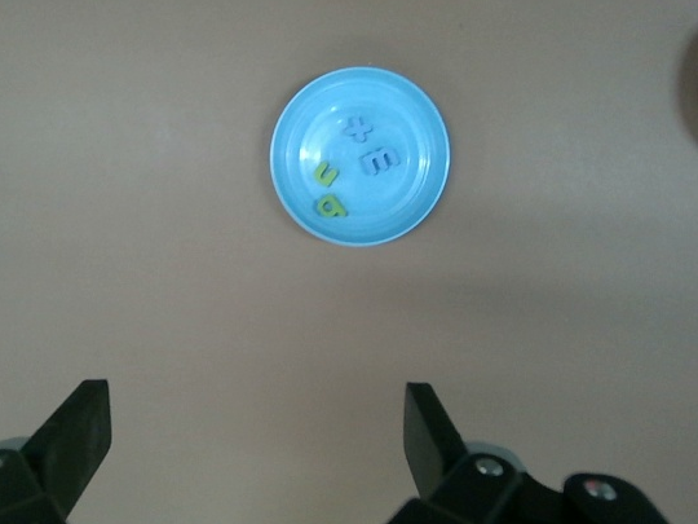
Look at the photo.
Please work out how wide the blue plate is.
In reality, the blue plate is 19.9 centimetres wide.

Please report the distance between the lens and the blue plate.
In this image, the depth of the blue plate is roughly 57.8 centimetres.

